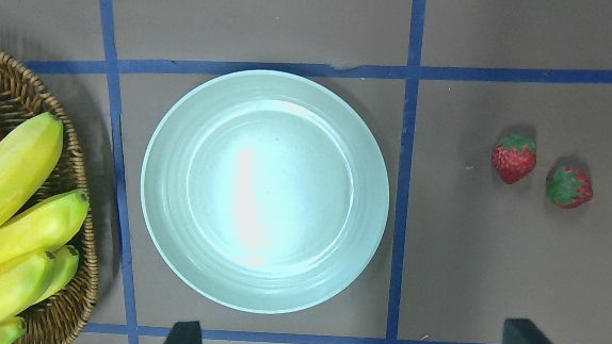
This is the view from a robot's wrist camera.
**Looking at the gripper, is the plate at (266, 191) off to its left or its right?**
Left.

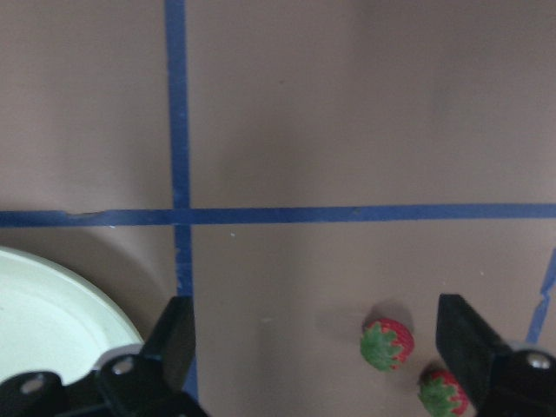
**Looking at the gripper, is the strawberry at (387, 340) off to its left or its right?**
Right.

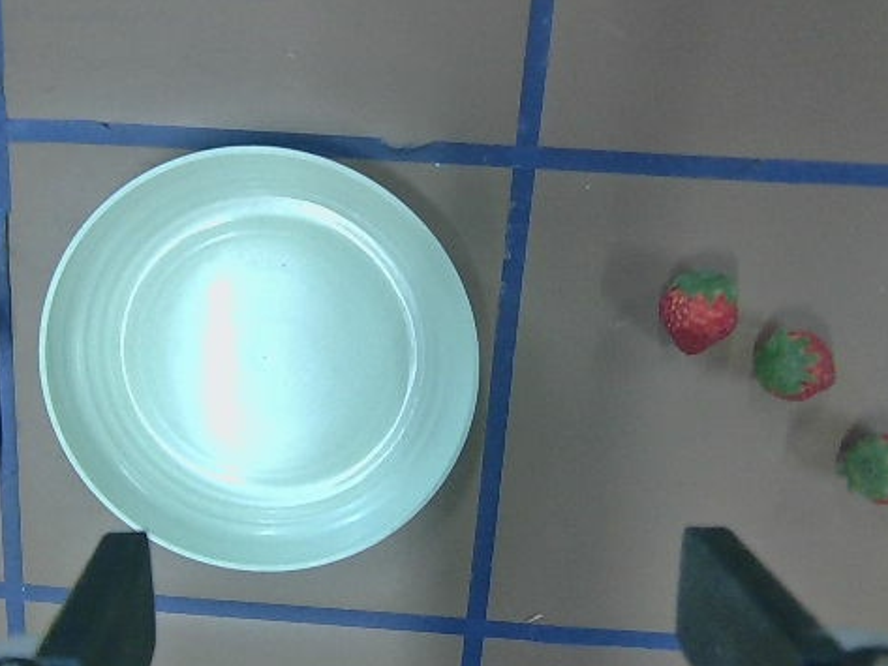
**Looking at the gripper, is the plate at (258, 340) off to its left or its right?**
Left.

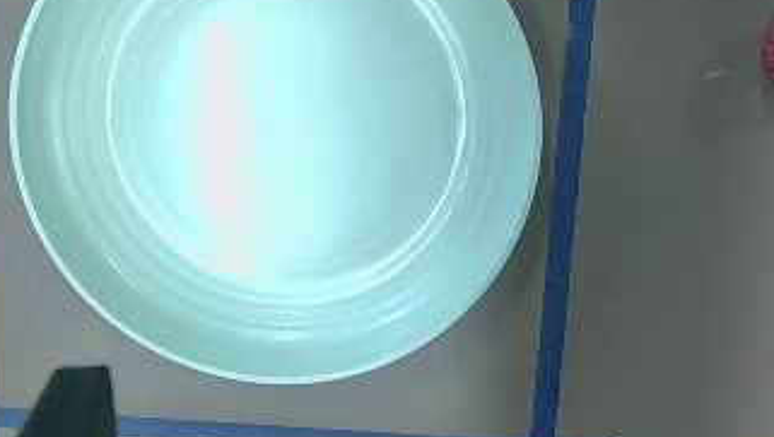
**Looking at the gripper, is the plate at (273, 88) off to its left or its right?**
Left.

